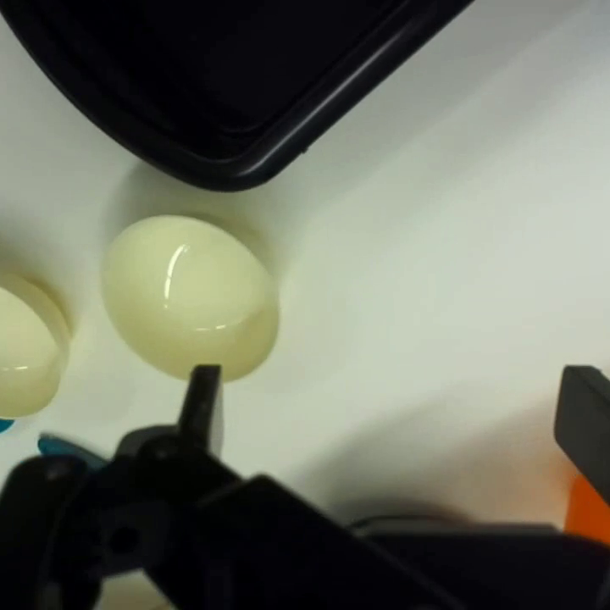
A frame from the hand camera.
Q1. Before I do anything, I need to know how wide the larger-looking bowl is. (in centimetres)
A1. 7.9 cm

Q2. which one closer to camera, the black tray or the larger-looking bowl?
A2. The black tray

